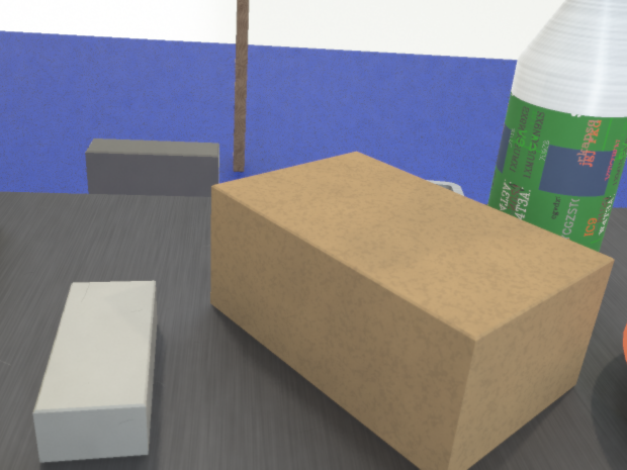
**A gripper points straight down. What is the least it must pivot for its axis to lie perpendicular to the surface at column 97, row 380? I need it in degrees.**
0 degrees

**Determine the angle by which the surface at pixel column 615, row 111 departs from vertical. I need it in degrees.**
0 degrees

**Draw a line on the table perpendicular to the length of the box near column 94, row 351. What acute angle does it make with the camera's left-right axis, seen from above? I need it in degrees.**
12 degrees

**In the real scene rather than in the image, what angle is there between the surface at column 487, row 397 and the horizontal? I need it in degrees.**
90 degrees

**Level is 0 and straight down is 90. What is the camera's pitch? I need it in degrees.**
26 degrees

